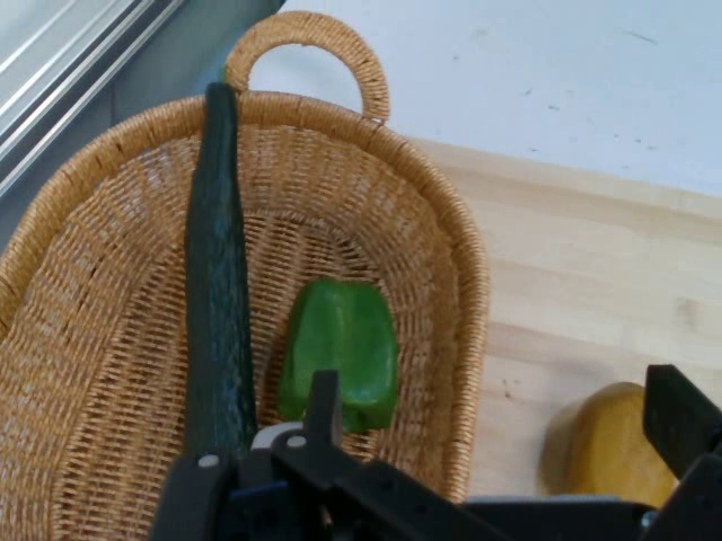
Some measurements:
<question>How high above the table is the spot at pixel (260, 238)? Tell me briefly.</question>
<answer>Measured up from the table, the spot at pixel (260, 238) is at 0.8 inches.</answer>
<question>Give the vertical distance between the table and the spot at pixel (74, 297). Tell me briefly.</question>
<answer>Relative to the table, the height of the spot at pixel (74, 297) is 1.4 inches.</answer>
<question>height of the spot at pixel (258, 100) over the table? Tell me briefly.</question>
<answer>Relative to the table, the height of the spot at pixel (258, 100) is 3.5 inches.</answer>
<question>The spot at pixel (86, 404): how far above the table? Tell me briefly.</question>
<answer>The spot at pixel (86, 404) is 0.7 inches above the table.</answer>
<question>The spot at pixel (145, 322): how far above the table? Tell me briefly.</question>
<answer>The spot at pixel (145, 322) is 0.7 inches above the table.</answer>
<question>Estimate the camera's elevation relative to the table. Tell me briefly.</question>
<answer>The camera is 15.9 inches above the table.</answer>
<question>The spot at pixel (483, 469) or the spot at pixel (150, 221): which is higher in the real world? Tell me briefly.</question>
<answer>The one that's higher is the spot at pixel (150, 221).</answer>
